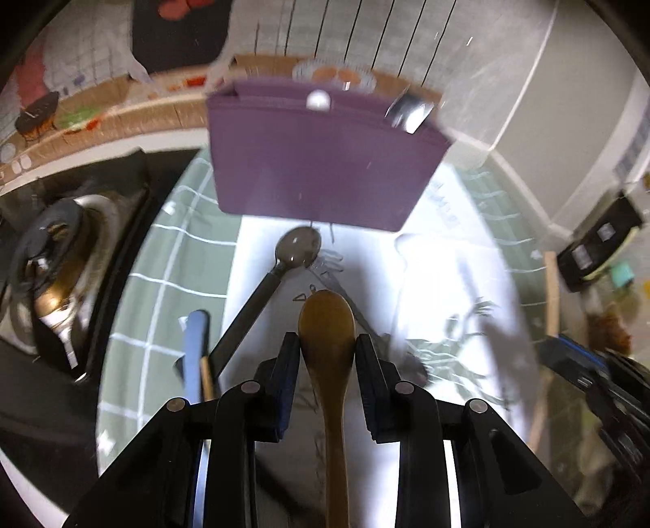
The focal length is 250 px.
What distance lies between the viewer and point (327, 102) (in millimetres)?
178

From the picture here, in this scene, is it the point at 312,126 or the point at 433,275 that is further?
the point at 433,275

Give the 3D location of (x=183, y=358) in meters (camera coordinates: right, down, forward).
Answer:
(-0.089, 0.052, 0.131)

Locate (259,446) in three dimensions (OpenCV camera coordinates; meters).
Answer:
(-0.039, 0.101, 0.117)

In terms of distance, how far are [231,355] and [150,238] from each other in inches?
4.37

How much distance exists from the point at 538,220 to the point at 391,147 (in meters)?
0.28

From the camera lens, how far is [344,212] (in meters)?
0.21

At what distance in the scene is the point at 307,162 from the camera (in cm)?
16.9

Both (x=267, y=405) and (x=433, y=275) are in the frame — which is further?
(x=433, y=275)

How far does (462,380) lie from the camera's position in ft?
0.53

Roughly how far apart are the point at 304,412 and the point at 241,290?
9.4 centimetres

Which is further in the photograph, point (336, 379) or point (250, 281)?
point (250, 281)

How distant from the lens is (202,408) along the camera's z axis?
0.224 feet

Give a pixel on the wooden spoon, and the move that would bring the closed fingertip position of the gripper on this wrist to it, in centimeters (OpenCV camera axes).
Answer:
(327, 325), offset (0.1, -0.9, -0.5)

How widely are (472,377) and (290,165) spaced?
218 mm

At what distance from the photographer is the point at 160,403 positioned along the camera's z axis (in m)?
0.11

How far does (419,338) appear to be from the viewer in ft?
0.58

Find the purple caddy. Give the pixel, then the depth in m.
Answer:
(321,163), 0.170 m

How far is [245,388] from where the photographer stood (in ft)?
0.25
